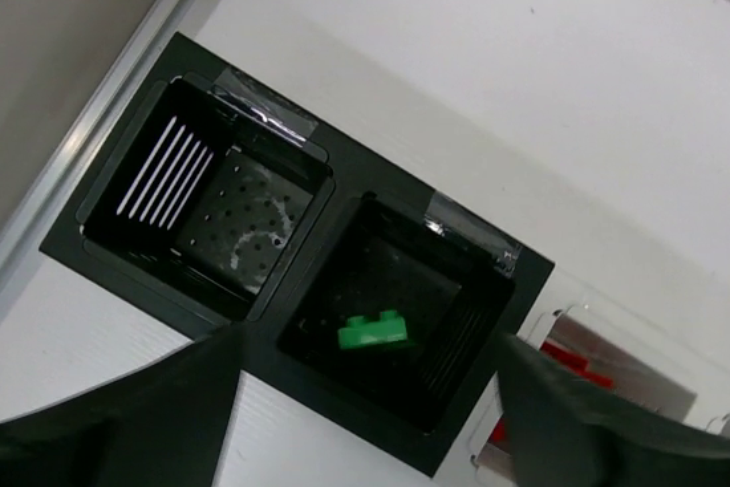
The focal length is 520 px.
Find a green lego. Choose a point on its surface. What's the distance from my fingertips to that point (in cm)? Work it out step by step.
Where the fingertips would meet: pixel (366, 343), depth: about 14.9 cm
Green lego: pixel (359, 333), depth: about 30.2 cm
Forward = object depth - fingertip depth = 30.2 - 14.9 = 15.3 cm
Right of the fingertips: about -1.0 cm
Down from the fingertips: about 1.2 cm
Total distance = sqrt(forward^2 + right^2 + down^2) = sqrt(15.3^2 + (-1.0)^2 + 1.2^2) = 15.4 cm
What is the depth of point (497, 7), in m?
0.356
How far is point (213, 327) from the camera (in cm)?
21.3
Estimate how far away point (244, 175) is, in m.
0.320
